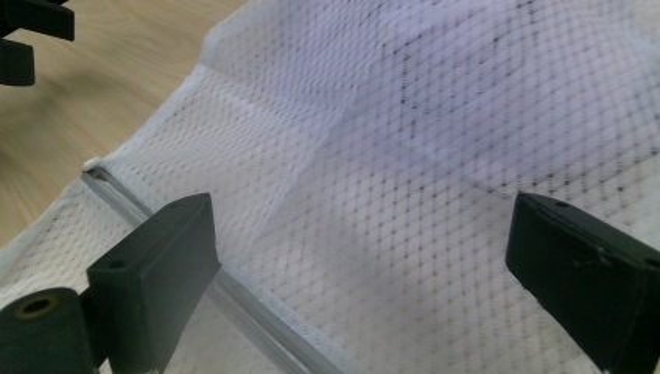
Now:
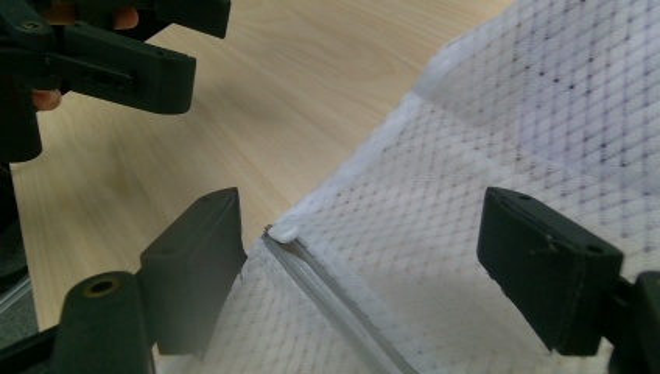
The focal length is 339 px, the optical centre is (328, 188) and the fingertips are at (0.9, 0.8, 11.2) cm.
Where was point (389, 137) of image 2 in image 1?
[182, 96]
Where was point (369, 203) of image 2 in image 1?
[165, 141]
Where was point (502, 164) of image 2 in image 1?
[257, 106]
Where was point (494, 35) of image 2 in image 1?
[249, 20]
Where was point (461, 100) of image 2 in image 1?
[228, 64]
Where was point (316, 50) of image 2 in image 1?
[147, 43]
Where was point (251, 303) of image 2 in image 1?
[70, 221]
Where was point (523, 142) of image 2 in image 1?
[270, 89]
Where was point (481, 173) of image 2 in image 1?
[243, 113]
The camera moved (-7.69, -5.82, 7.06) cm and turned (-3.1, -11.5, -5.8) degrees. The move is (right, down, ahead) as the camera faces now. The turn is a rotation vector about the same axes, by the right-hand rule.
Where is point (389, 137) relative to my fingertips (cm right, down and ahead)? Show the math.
Match in image 1: (182, 96)
Lens distortion: small
Corrected for the turn = (182, 96) rotated by (3.1, 11.5, 5.8) degrees = (266, 72)
Parallax in x = 266 - 389 = -123 px
Pixels from centre = 266 - 328 = -62 px
Depth = (focal length · move right - pixels from centre · move ahead) / parallax = (339 · (-7.69) - (-62) · 7.06) / (-123) = (-2606.91 - (-437.72)) / (-123) = -2169.19 / (-123) = 17.6 cm
Right of the camera = (x - centre x) · depth / focal length = (389 - 328) · 17.6 / 339 = 3.2 cm
Down from the camera = (y - centre y) · depth / focal length = (137 - 188) · 17.6 / 339 = -2.6 cm
From the fingertips = (right, down, depth) - fingertips = (3.2, -2.6, 17.6) - (0.9, 0.8, 11.2) = (2.3, -3.4, 6.4) cm
Would the fingertips close on that exact spot? no
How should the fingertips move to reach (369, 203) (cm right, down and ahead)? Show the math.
Match in image 1: (165, 141)
Lens distortion: small
Corrected for the turn = (165, 141) rotated by (3.1, 11.5, 5.8) degrees = (247, 114)
Parallax in x = 247 - 369 = -122 px
Pixels from centre = 247 - 328 = -81 px
Depth = (focal length · move right - pixels from centre · move ahead) / parallax = (339 · (-7.69) - (-81) · 7.06) / (-122) = (-2606.91 - (-571.86)) / (-122) = -2035.05 / (-122) = 16.7 cm
Right of the camera = (x - centre x) · depth / focal length = (369 - 328) · 16.7 / 339 = 2.0 cm
Down from the camera = (y - centre y) · depth / focal length = (203 - 188) · 16.7 / 339 = 0.7 cm
From the fingertips = (right, down, depth) - fingertips = (2.0, 0.7, 16.7) - (0.9, 0.8, 11.2) = (1.1, -0.1, 5.5) cm
Would the fingertips close on that exact spot? no
